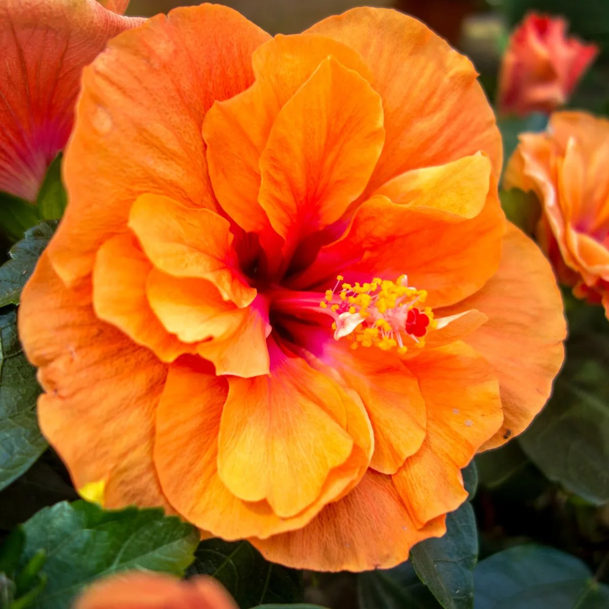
Estimate the real-world distance between the orange petal located at (148, 124) and the spot at pixel (178, 101).
Answer:
9 mm
Compare the depth of the orange petal located at (148, 124) and the green leaf located at (52, 192); which is closer to the camera?
Answer:
the orange petal
Looking at this photo, what's the depth of the spot at pixel (73, 201)?
Answer:
200 mm
Report the point-to-point distance between the green leaf located at (52, 192) and the spot at pixel (361, 34).
Answer:
90 mm
